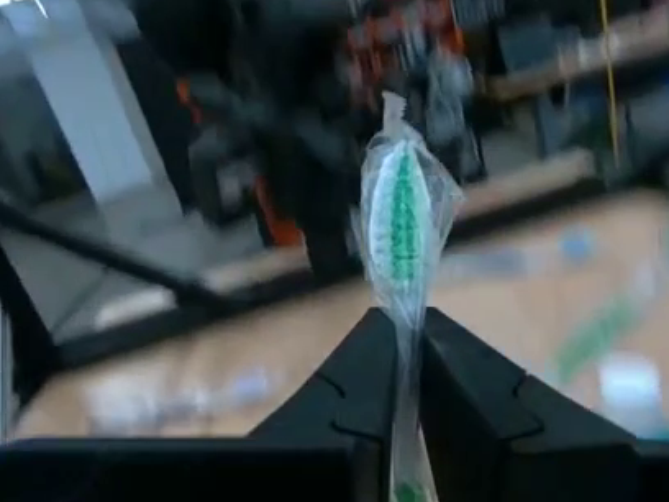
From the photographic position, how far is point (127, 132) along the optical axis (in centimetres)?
455.6

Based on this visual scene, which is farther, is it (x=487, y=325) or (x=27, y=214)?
(x=27, y=214)

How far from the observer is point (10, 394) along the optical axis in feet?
1.839

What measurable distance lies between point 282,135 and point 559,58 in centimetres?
210.3

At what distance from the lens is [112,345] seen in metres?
0.623

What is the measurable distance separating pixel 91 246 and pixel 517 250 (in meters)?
0.457

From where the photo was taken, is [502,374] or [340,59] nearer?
[502,374]

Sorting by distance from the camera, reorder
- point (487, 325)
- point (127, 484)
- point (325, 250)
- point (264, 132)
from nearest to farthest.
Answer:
point (127, 484)
point (264, 132)
point (487, 325)
point (325, 250)

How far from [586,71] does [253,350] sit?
1.896 m

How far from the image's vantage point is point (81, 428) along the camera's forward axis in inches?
19.84

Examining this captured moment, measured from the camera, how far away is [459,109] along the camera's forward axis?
212.5 centimetres

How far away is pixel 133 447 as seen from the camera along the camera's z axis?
35 mm

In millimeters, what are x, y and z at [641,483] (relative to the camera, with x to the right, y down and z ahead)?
(20, 15, 35)

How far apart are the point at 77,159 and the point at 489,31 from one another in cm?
376.7

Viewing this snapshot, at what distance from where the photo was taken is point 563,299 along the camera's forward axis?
1.473 feet

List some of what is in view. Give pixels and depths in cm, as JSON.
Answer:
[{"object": "wrapped green toothbrush", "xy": [399, 202], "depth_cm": 10.1}]

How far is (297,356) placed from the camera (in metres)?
0.502

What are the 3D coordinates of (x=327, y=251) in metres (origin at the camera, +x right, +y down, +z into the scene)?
(-0.008, 0.001, 0.604)
